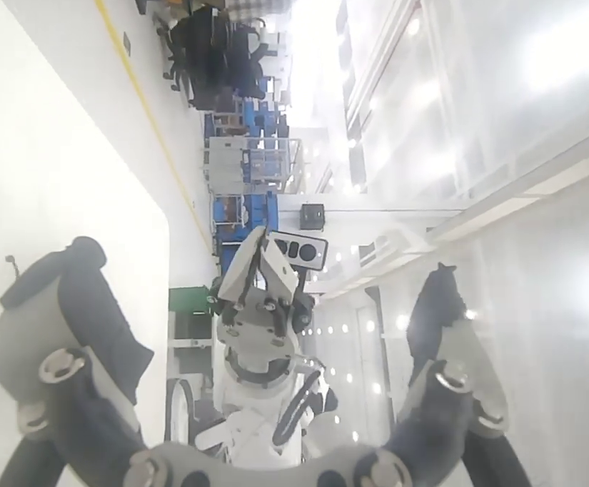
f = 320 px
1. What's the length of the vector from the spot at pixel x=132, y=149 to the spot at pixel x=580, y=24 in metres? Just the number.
3.46
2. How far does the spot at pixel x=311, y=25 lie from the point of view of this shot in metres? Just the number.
6.09
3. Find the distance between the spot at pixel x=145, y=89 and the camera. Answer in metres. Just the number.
2.70
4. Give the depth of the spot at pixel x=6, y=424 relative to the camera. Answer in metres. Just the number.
0.26
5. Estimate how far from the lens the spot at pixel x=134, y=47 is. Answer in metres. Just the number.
2.52
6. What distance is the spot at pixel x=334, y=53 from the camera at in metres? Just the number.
6.48
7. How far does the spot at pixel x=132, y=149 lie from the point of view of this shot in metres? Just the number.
2.35
